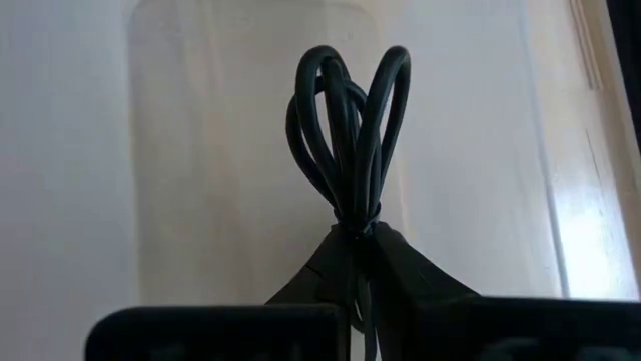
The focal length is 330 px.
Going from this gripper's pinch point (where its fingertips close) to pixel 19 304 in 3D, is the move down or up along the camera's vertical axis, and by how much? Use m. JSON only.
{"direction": "down", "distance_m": 0.024}

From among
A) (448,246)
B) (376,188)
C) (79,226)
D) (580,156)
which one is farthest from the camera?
(580,156)

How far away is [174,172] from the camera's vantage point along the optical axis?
12.6 centimetres

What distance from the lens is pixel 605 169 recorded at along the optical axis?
0.616 ft

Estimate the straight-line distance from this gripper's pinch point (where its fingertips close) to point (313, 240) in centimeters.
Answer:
3.4

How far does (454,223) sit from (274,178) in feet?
0.292

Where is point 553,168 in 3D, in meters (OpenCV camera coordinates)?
(0.124, -0.006, 0.177)

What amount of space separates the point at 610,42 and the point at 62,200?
0.295 meters

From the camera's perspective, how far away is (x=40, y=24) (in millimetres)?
119

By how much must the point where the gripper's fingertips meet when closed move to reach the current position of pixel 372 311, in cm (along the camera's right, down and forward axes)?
(0.1, 1.5, -2.5)

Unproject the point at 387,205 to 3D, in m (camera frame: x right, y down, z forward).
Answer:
(0.027, 0.011, 0.147)

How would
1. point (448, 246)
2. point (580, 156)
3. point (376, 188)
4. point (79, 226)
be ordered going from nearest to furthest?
1. point (376, 188)
2. point (79, 226)
3. point (448, 246)
4. point (580, 156)

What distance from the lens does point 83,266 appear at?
0.117 m

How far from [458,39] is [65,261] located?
0.198 metres

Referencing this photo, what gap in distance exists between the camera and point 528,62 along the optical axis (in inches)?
7.03

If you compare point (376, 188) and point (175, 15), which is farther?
point (175, 15)

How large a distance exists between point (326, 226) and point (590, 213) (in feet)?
0.508

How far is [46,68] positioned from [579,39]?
266mm

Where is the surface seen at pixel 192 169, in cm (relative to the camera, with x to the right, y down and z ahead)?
(-5.3, -0.4, 12.8)

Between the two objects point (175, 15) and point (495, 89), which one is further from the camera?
point (495, 89)

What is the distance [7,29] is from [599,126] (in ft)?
0.935

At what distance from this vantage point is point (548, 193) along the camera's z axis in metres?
0.175

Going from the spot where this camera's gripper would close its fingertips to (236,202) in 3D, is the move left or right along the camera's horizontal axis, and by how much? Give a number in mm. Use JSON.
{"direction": "left", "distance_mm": 47}

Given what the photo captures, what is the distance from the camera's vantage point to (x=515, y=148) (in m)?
0.171

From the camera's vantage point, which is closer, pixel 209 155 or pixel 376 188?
pixel 376 188

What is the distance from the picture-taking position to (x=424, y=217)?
0.154 metres

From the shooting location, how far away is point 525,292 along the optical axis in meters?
0.165
